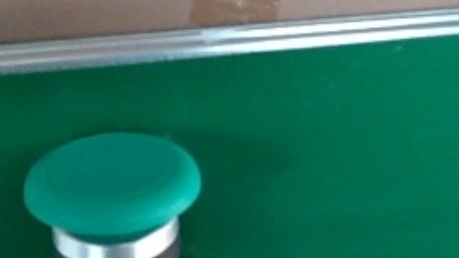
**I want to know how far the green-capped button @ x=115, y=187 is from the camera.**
That's 15.9 centimeters.

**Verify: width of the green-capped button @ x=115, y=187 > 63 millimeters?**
No

